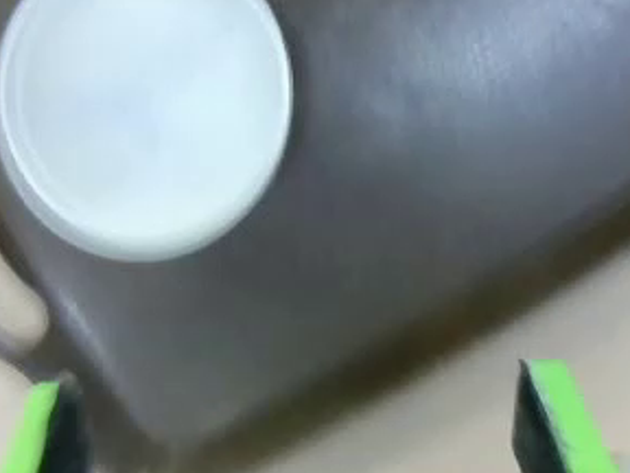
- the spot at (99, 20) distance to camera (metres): 0.304
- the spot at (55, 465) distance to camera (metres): 0.125
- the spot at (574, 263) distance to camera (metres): 0.303
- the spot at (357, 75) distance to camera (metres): 0.316
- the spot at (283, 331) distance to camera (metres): 0.340
